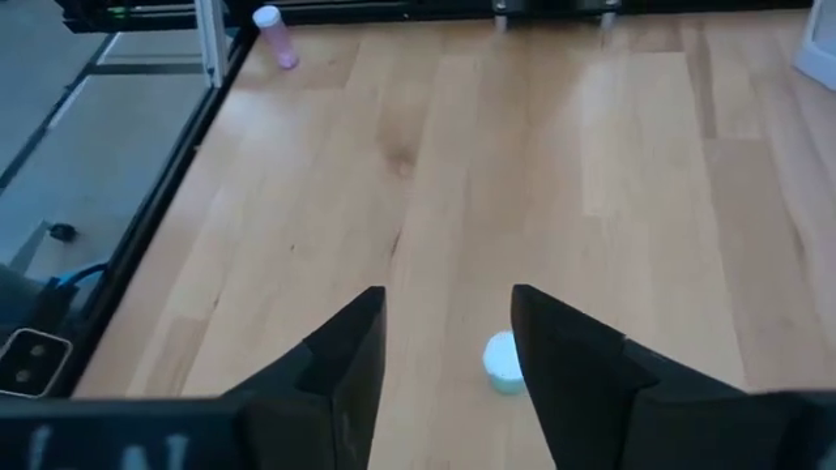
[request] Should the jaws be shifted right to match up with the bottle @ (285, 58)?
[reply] Nope
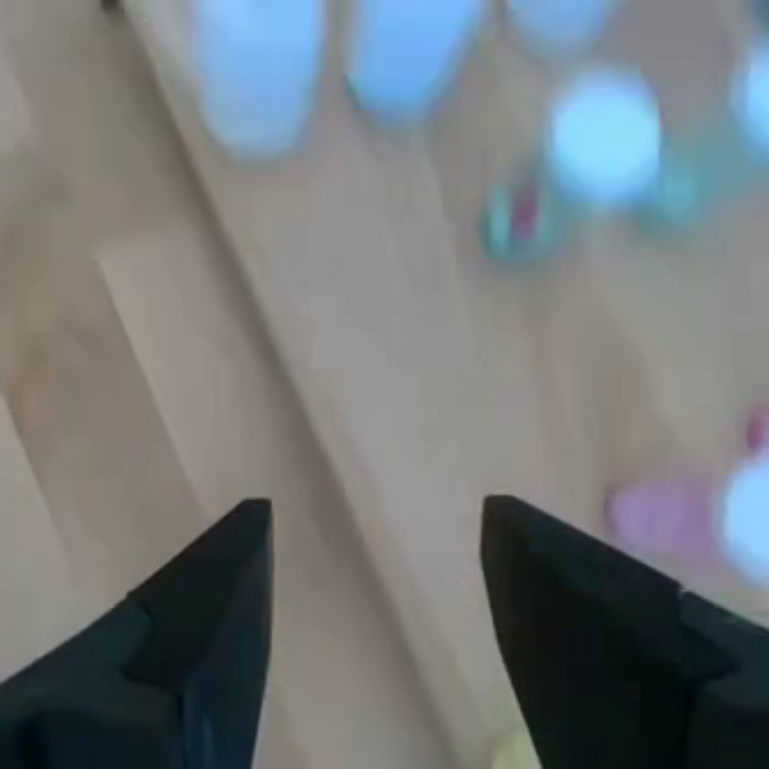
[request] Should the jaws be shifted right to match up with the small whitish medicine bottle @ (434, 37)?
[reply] Yep
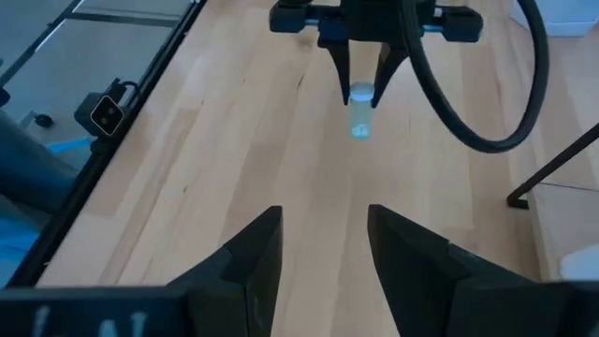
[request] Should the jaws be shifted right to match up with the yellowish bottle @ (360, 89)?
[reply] Yep
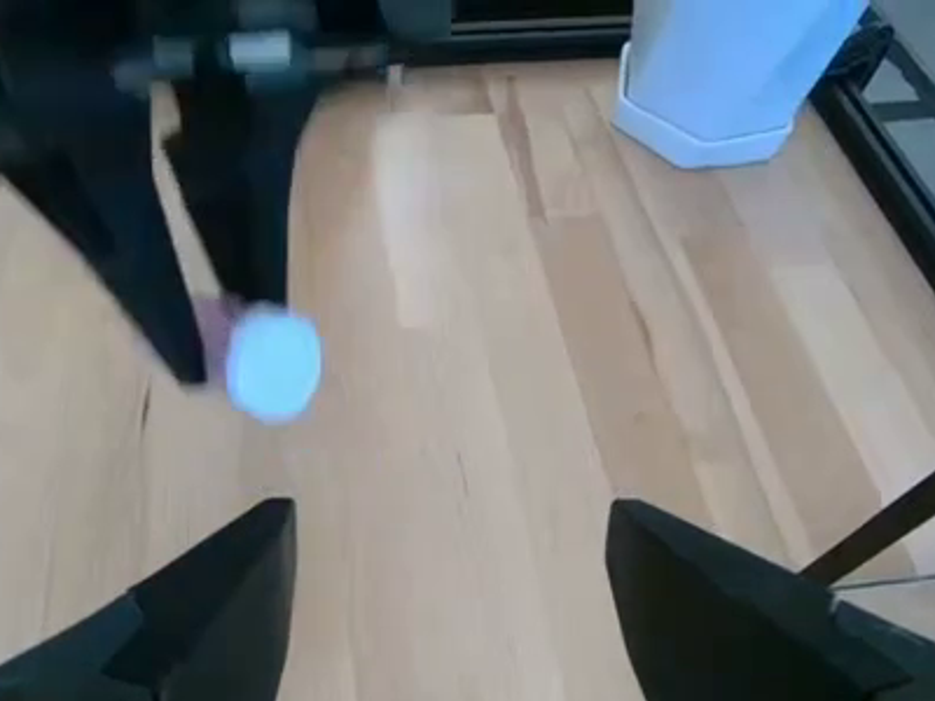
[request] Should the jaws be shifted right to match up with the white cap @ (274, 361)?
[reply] Nope
